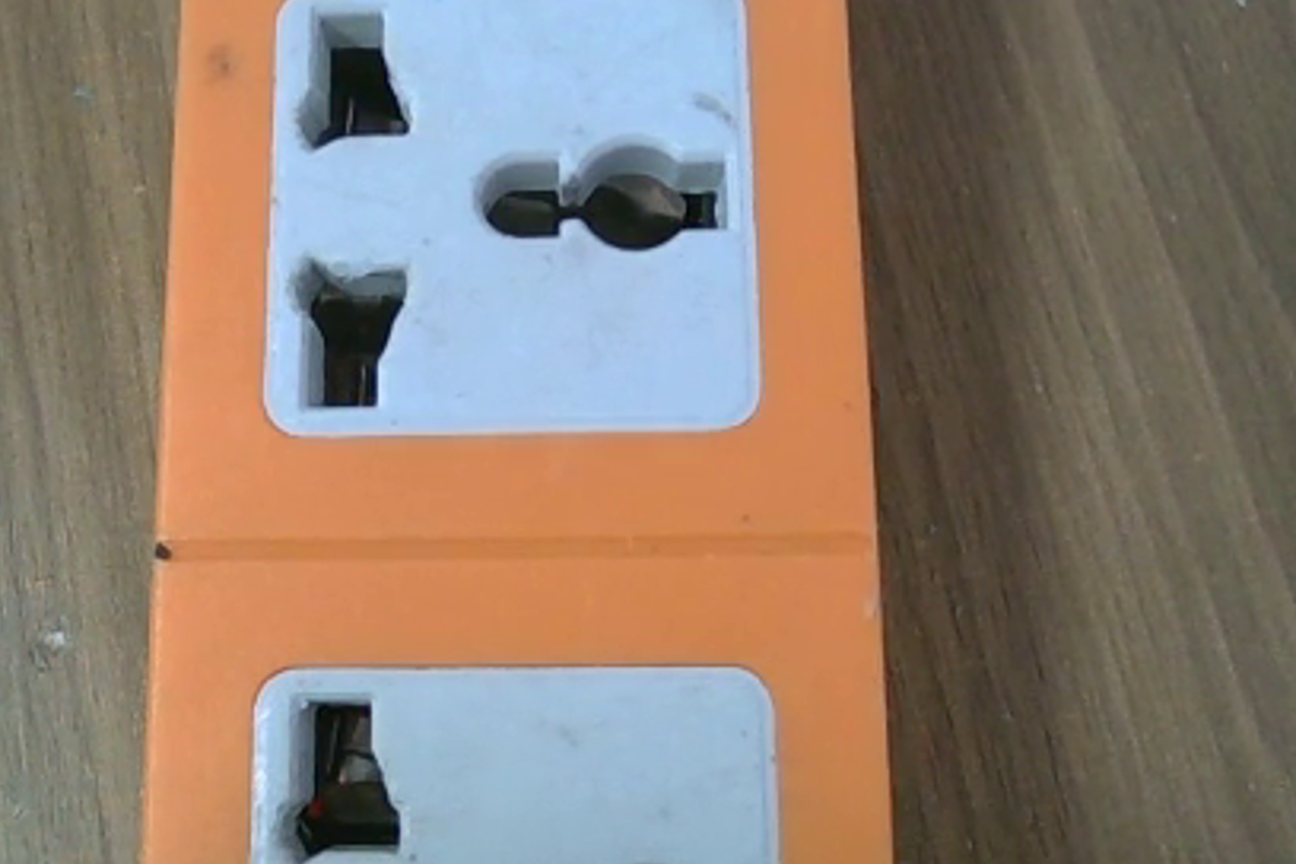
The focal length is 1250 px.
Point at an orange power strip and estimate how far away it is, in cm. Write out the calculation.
Location: (608, 538)
Opposite edges: (160, 514), (871, 514)
Size in the image = 871 − 160 = 711 px
Real size ≈ 4.8 cm
Distance from the camera = focal length × real size ÷ size in the image = 1250 × 4.8 ÷ 711 = 8.4 cm
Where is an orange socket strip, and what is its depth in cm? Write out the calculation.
Location: (713, 547)
Opposite edges: (160, 514), (871, 514)
Size in the image = 871 − 160 = 711 px
Real size ≈ 4.8 cm
Distance from the camera = focal length × real size ÷ size in the image = 1250 × 4.8 ÷ 711 = 8.4 cm
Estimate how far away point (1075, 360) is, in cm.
11.8
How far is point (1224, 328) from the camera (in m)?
0.12
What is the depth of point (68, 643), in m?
0.12
